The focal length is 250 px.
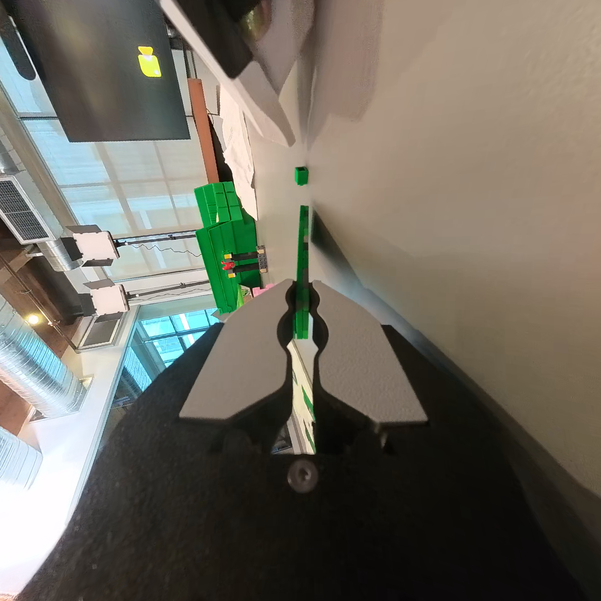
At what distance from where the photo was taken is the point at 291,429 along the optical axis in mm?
609

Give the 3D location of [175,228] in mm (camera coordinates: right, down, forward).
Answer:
(-2023, -1167, 4079)

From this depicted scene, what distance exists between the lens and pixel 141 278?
4366 millimetres

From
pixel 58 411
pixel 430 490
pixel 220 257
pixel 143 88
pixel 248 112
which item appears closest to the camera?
pixel 430 490

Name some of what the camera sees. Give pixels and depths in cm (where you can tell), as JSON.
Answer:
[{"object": "green lego box", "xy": [227, 247]}, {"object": "brick", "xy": [301, 175], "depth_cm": 18.1}]

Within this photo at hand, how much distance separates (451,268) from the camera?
0.08 metres

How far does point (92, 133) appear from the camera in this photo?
83.29 inches

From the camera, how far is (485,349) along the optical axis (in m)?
0.07

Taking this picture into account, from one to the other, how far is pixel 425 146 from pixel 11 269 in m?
4.13

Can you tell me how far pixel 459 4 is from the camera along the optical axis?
0.198 ft

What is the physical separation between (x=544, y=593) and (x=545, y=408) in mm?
34

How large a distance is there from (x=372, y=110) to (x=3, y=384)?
14.862 ft

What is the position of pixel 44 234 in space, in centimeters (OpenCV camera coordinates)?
(-290.6, -74.8, 286.4)

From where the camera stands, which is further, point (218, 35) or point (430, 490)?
point (218, 35)

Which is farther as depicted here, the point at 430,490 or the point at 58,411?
the point at 58,411

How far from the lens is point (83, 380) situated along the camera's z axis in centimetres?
315.0

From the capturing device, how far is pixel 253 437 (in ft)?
0.23

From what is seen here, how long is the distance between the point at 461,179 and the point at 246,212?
567 mm
